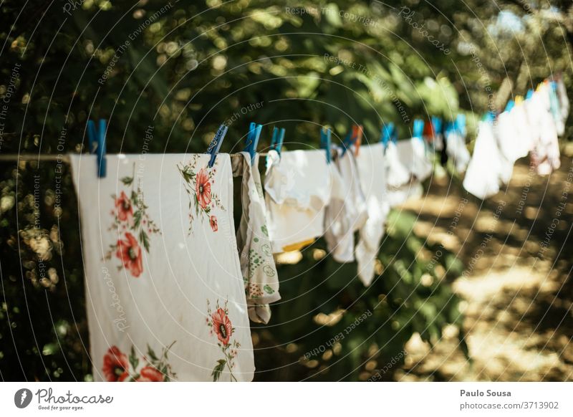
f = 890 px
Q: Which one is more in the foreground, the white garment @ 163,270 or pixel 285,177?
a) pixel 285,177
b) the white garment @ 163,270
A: b
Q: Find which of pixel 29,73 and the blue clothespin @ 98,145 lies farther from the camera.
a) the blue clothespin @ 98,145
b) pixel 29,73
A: b
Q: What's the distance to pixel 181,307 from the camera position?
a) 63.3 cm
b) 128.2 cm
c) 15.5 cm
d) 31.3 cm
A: b
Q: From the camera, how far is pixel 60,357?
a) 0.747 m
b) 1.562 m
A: b
